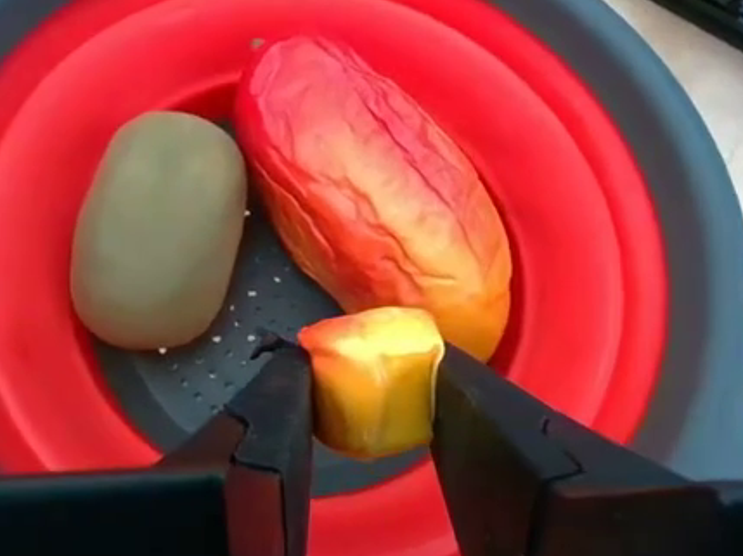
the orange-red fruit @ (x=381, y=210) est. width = 60mm
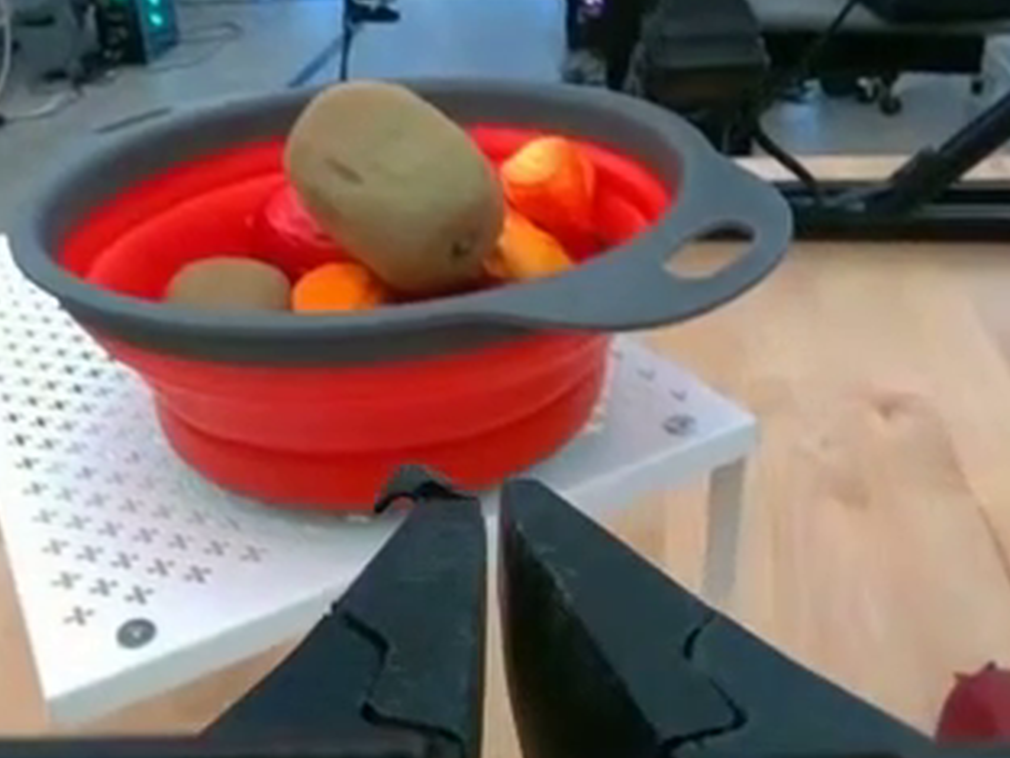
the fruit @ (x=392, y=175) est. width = 45mm
